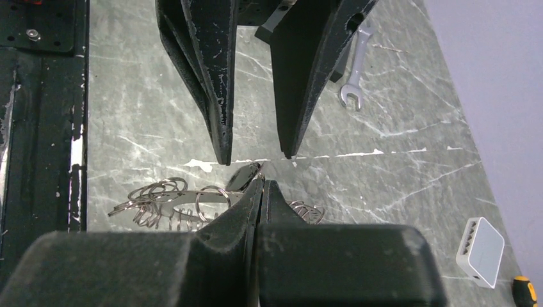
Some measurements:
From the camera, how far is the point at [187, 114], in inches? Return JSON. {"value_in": 14.3}
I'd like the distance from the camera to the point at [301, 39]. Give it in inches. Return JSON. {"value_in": 5.4}
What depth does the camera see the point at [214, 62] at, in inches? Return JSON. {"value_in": 4.4}
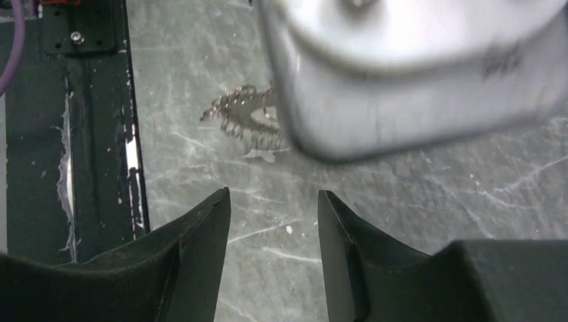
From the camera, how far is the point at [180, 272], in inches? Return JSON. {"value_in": 3.1}
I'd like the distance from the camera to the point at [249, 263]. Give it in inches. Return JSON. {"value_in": 13.0}
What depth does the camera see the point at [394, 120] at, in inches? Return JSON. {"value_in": 1.7}
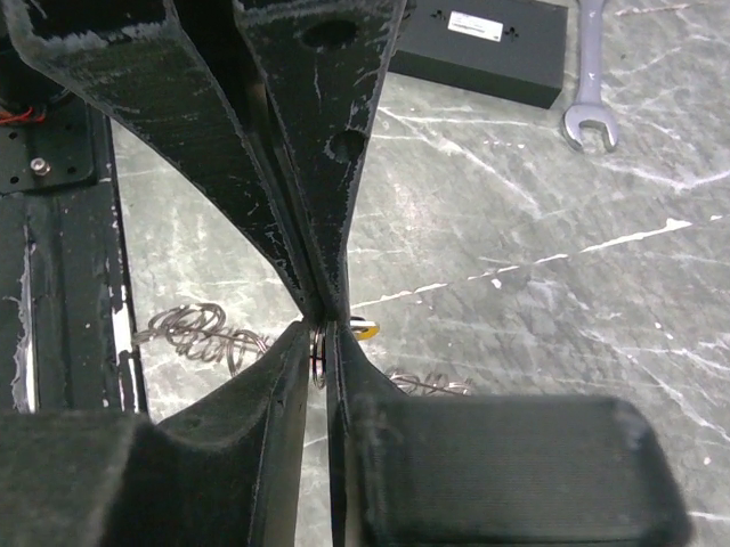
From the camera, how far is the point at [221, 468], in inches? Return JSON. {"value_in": 1.8}
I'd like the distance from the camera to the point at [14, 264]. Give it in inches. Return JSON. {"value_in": 12.9}
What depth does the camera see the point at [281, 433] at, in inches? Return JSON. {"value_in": 3.0}
